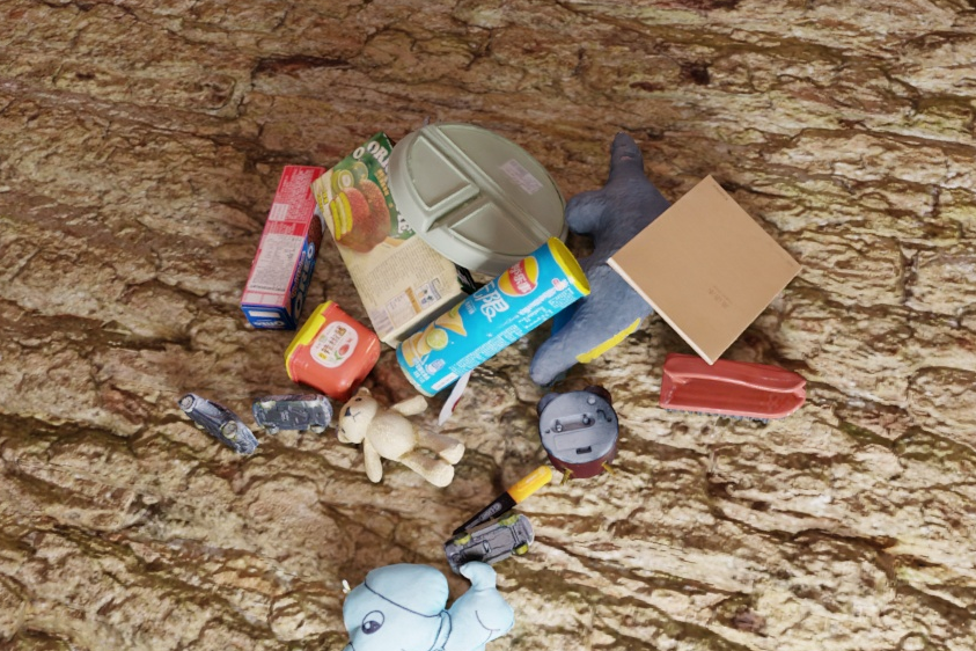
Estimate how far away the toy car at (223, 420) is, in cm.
117.3
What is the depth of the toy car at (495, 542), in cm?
106.3
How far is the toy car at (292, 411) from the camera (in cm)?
117.1
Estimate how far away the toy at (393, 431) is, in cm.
112.1
